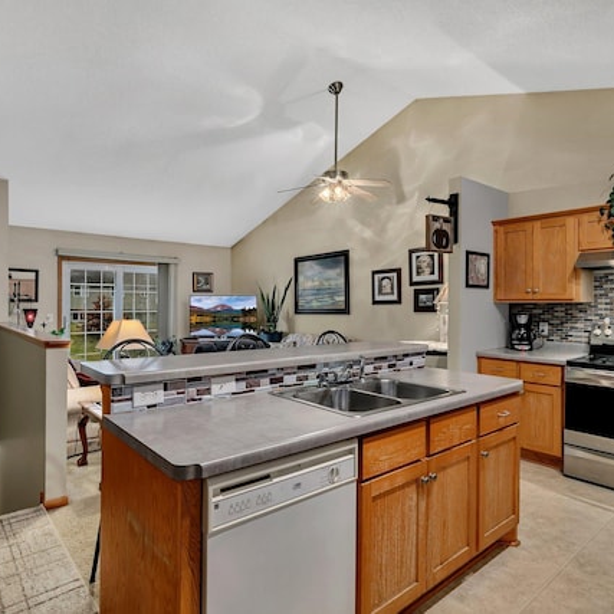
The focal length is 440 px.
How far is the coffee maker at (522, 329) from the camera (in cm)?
414.5
